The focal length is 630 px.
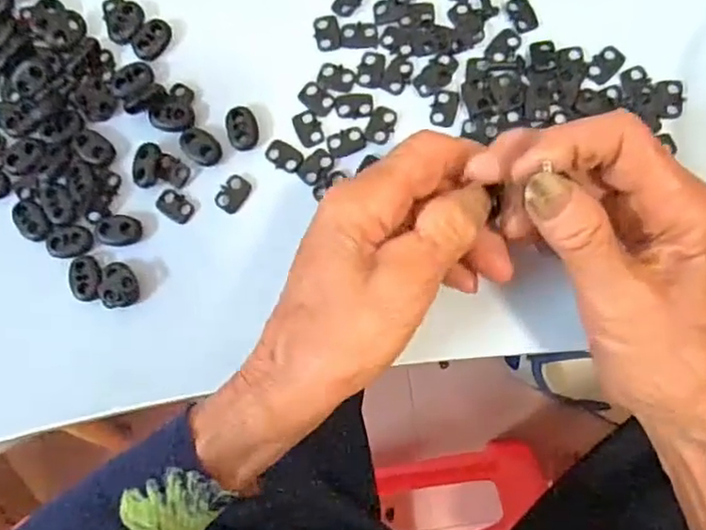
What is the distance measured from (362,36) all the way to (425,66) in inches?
1.40

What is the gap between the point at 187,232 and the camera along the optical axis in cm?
31.5

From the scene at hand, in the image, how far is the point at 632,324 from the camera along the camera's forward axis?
22.1 cm

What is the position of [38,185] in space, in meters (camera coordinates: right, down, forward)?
(-0.154, -0.037, 0.321)

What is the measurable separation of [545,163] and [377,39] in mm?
135

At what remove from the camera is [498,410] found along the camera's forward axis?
937 mm

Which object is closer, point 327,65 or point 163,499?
point 163,499

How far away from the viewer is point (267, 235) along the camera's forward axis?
0.32 metres

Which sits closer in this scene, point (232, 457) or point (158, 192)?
point (232, 457)

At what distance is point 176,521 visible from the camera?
0.25 metres

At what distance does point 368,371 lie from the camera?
0.743 ft

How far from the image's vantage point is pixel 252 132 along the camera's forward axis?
0.32 m

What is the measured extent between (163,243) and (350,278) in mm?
127

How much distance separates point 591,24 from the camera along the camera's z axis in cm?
31.5

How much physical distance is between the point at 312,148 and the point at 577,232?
0.14 m

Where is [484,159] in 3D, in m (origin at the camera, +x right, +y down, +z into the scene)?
(0.051, -0.040, 0.245)

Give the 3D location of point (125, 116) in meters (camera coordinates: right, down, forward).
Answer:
(-0.112, -0.072, 0.327)

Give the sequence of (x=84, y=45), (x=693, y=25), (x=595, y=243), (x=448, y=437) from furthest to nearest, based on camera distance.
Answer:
(x=448, y=437), (x=84, y=45), (x=693, y=25), (x=595, y=243)

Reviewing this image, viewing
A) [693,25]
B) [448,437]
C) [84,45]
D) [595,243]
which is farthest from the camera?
[448,437]

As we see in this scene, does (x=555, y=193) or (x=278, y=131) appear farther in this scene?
(x=278, y=131)

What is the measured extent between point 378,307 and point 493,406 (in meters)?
0.77

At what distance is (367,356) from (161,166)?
0.16 metres

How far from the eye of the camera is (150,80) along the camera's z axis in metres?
0.33
